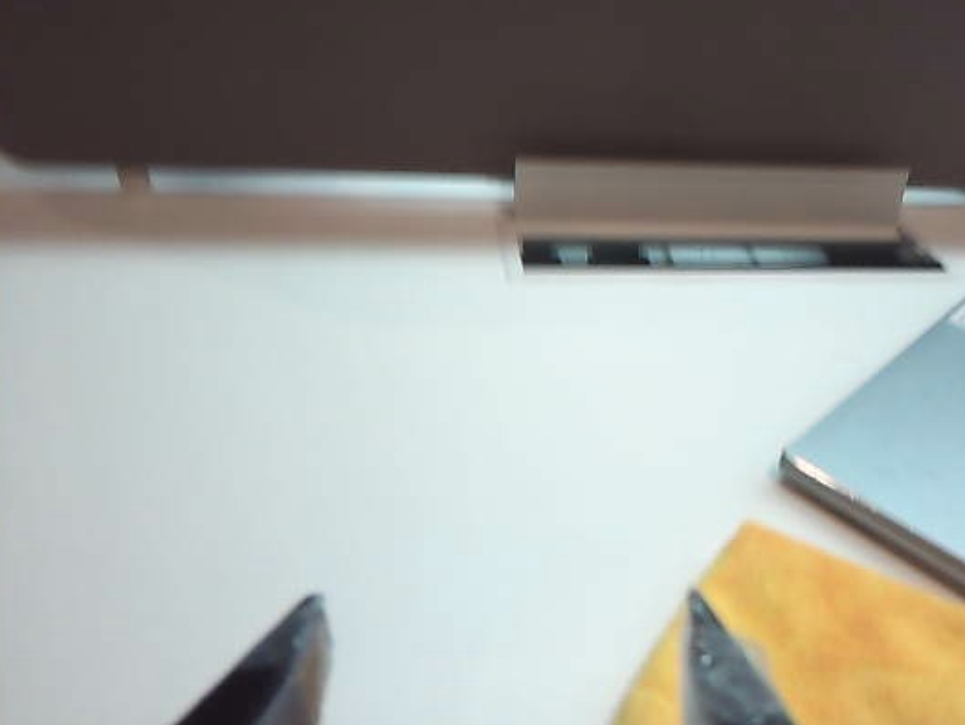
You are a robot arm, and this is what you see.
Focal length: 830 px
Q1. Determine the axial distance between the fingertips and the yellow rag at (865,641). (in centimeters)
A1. about 18.1 cm

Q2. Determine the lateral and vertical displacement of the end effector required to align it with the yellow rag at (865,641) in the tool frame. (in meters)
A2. 0.128 m right; 0.229 m down

